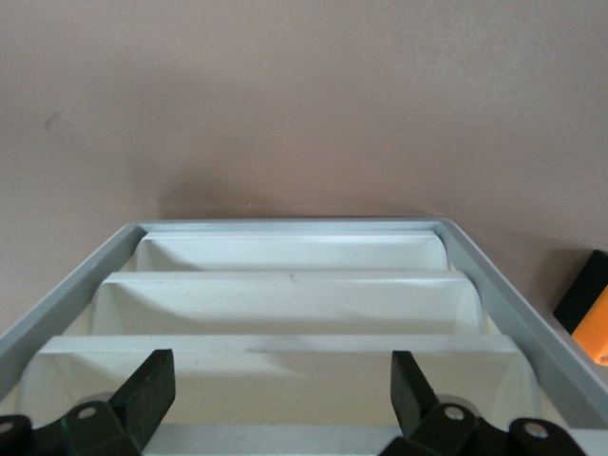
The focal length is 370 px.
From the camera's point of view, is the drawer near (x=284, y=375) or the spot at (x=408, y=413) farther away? The drawer near (x=284, y=375).
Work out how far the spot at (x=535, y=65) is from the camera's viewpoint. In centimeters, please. 26.8 centimetres.
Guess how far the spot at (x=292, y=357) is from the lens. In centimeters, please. 18.9 centimetres.
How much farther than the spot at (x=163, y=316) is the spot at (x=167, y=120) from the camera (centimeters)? 4.1 centimetres.
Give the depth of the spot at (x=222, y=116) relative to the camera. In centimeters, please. 29.7 centimetres.
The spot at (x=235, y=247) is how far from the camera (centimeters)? 31.7 centimetres.
